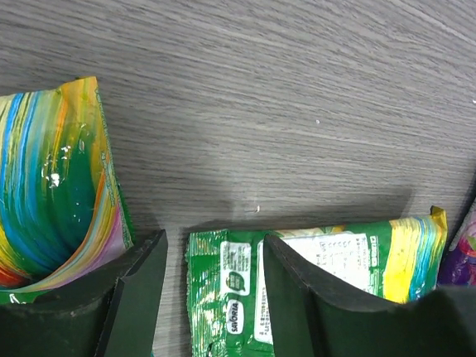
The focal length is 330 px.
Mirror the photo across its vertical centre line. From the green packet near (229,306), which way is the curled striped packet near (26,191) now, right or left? right
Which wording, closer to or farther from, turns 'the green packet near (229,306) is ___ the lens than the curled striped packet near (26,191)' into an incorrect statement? closer to
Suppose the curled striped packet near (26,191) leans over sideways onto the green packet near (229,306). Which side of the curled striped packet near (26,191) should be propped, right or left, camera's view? right
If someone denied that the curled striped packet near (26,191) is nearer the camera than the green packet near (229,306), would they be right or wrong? wrong
